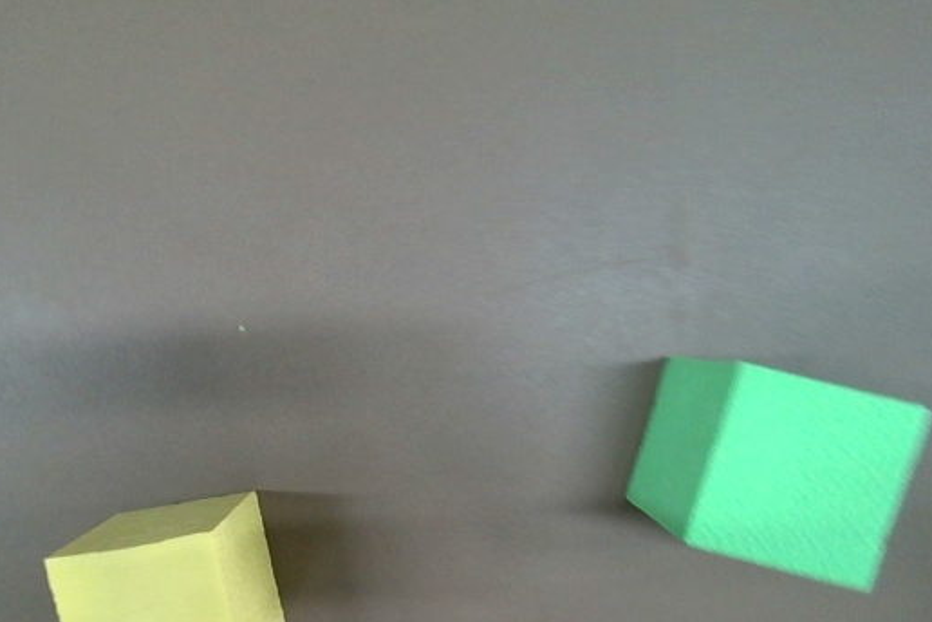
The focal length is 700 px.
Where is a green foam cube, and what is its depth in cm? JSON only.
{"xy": [773, 469], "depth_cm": 21.9}
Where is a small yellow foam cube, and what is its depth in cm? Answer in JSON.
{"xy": [168, 601], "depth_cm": 23.8}
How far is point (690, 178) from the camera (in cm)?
26.5
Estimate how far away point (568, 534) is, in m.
0.284
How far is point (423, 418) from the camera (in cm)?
28.3
